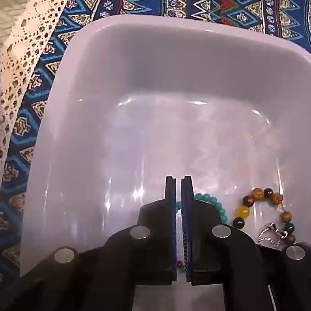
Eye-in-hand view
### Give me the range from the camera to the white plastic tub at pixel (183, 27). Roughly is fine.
16 cm

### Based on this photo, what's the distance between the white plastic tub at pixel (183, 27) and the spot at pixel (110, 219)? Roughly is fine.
15 cm

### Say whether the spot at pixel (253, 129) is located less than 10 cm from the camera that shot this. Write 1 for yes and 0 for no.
0

